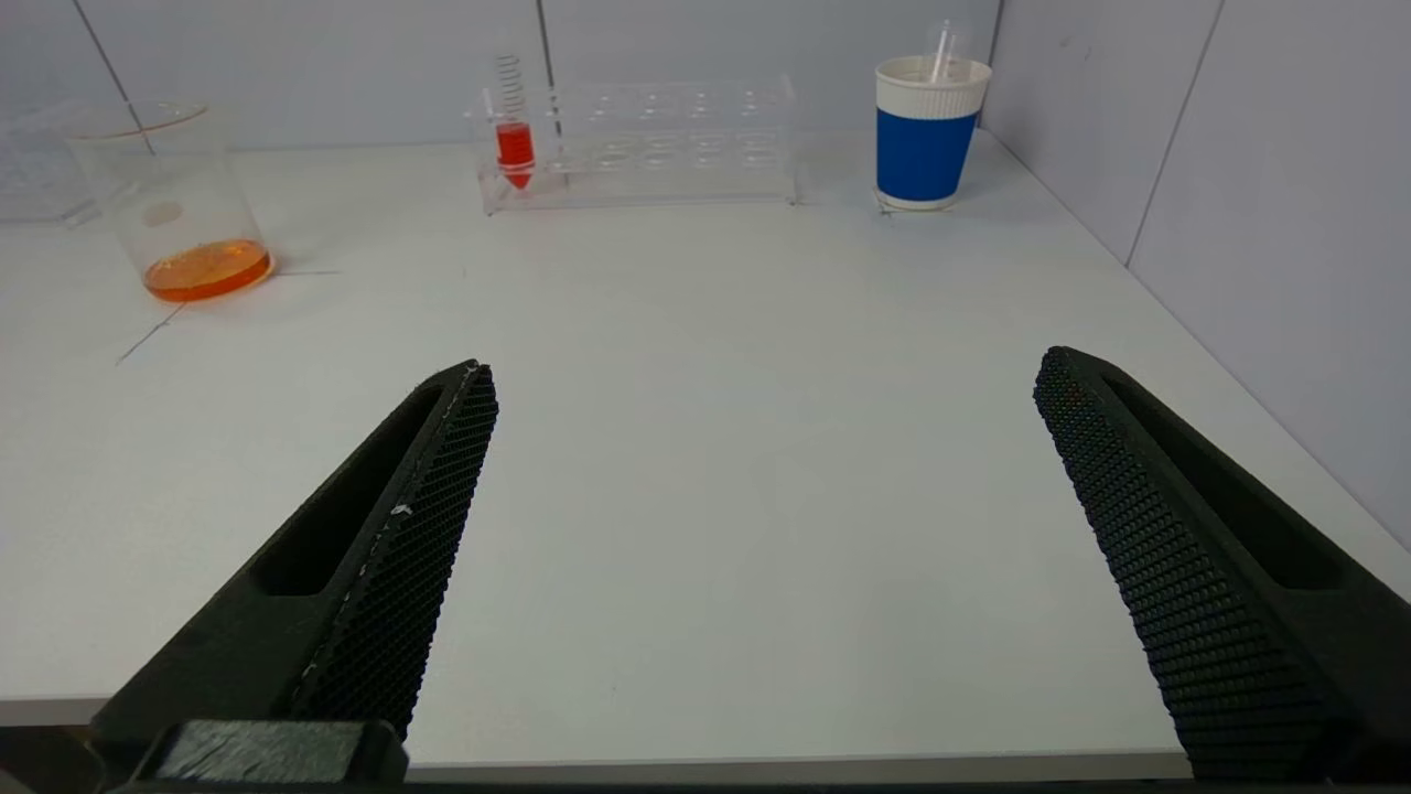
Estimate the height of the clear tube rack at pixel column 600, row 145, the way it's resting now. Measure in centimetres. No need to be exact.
4cm
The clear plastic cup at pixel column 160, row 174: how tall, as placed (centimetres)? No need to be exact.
10cm
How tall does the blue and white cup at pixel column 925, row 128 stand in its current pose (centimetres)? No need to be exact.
9cm
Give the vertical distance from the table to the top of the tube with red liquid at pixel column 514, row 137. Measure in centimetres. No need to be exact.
10cm
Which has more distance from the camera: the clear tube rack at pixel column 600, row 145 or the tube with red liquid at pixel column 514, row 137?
the clear tube rack
